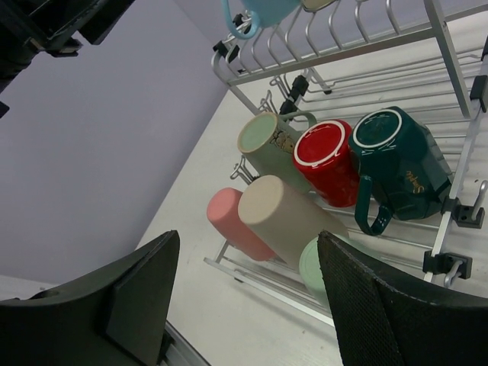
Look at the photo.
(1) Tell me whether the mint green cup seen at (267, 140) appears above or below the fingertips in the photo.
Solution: In the photo, the mint green cup seen at (267, 140) is above the fingertips.
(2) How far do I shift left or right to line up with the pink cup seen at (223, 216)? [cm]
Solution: It's 3.3 centimetres to the left.
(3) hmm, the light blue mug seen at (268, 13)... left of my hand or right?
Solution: Confirmed: right.
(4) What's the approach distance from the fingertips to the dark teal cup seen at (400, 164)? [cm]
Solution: Still 10.6 centimetres.
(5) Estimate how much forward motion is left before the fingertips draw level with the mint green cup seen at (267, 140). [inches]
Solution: Approximately 8.7 inches.
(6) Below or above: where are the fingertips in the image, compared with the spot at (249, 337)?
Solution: The fingertips appear above the spot at (249, 337) in the image.
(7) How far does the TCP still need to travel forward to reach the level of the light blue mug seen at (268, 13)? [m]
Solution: I'd say 0.299 metres.
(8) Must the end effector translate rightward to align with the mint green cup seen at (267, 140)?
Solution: Yep
